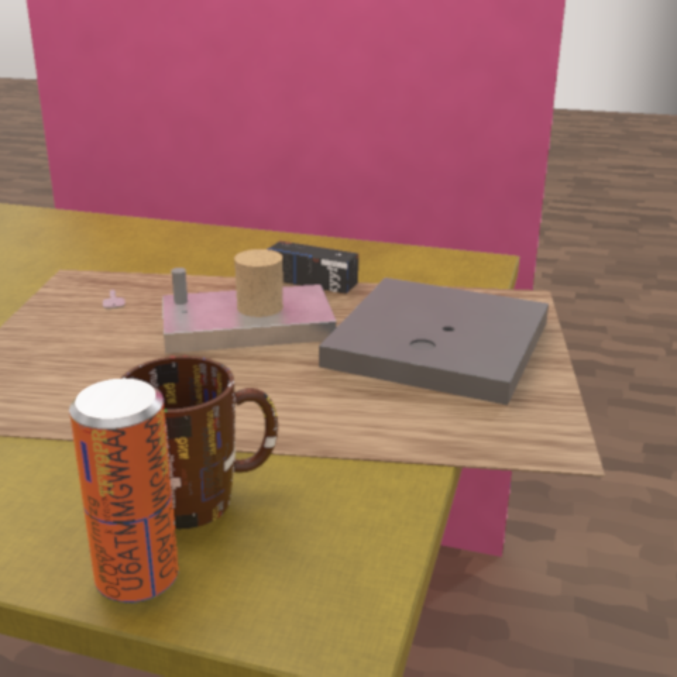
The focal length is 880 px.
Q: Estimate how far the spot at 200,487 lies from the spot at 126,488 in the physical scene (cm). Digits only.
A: 9.7
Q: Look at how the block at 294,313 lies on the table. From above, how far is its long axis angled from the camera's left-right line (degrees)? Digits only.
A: 11
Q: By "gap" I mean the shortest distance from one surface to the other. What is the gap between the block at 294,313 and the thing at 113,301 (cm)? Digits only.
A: 5.0
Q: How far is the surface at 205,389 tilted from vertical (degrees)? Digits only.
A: 1
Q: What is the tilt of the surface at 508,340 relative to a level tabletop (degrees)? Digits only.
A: 0
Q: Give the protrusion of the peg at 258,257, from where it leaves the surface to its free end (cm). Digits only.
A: 5.4
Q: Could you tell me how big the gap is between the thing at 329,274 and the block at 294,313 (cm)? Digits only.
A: 3.3
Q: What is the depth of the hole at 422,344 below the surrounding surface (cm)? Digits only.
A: 0.3
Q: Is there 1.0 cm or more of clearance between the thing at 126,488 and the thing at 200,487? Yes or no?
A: yes
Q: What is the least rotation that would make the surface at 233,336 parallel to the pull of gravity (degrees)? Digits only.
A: 1
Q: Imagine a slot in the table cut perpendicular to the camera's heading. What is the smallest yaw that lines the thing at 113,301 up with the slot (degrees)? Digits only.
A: 75
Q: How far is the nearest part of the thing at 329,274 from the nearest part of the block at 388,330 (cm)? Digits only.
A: 4.0
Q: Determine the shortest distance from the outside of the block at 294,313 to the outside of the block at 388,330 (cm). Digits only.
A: 0.7
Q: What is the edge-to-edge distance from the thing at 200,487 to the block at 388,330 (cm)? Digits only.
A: 18.2
